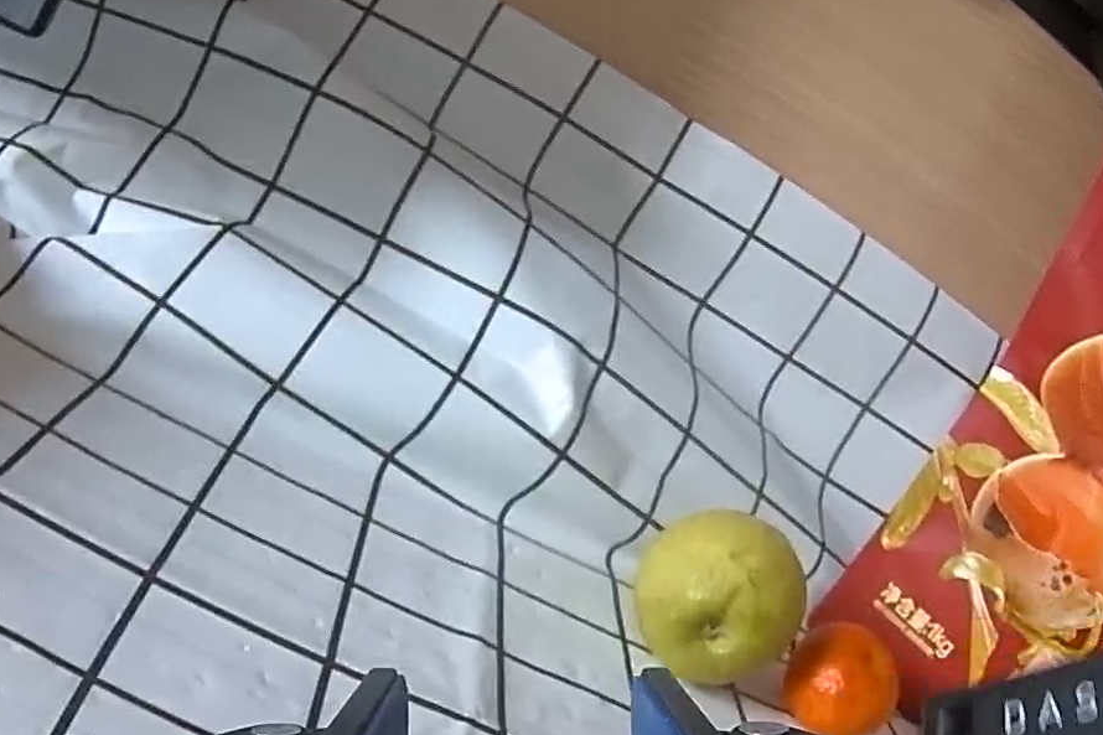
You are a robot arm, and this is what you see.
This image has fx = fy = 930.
> How far does the green pear lie from the point of view of this shot (cm)?
27.9
> From this photo, how wide is the green pear (cm)?
5.5
